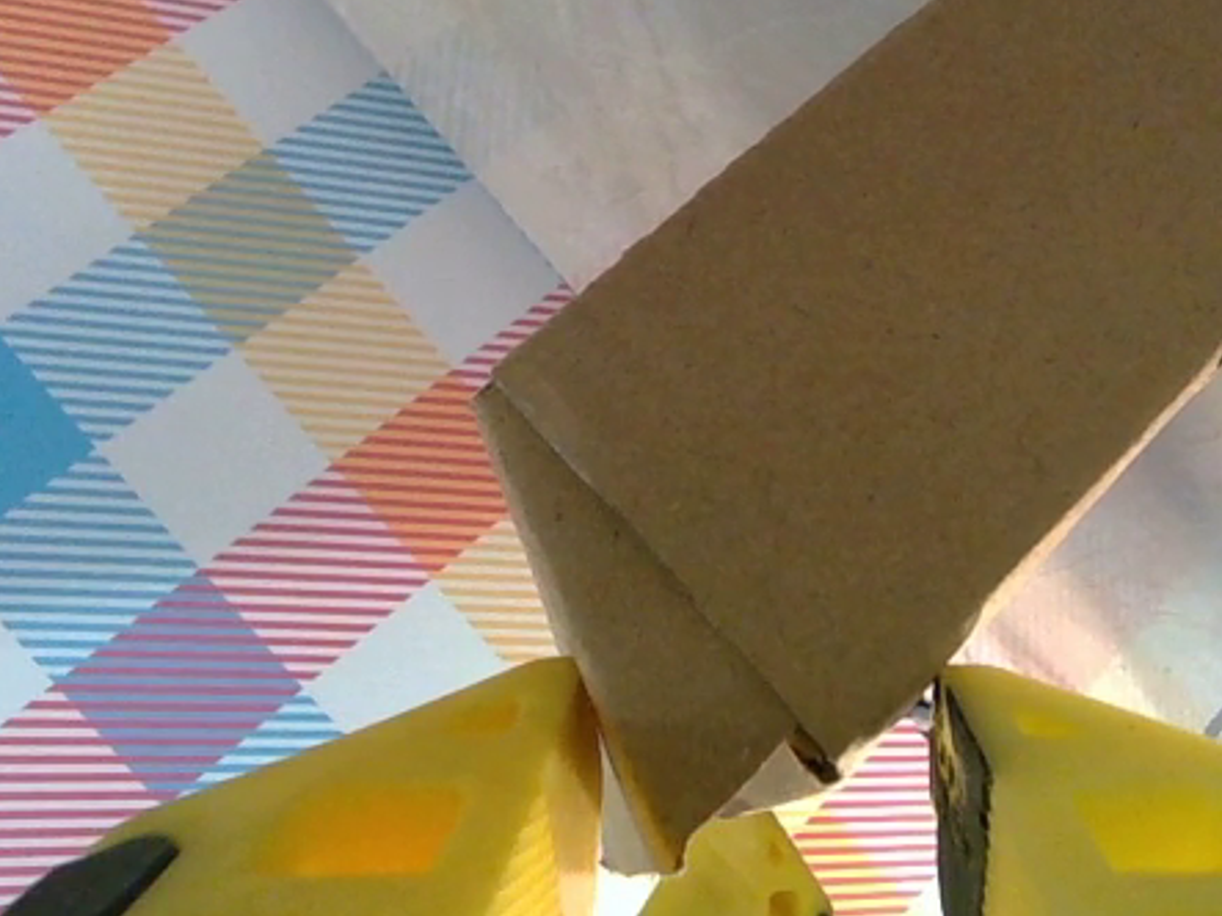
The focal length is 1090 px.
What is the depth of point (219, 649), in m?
0.588
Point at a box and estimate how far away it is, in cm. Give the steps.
Position in the image: (848, 393)
Endpoints: (852, 67), (1187, 394)
Size in the image = √((1187 - 852)² + (394 - 67)²) = 468 px
Actual size ≈ 4.2 cm
Depth = focal length × actual size / size in the image = 1090 × 4.2 / 468 = 9.8 cm
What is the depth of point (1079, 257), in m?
0.095
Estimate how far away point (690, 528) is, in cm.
8.6
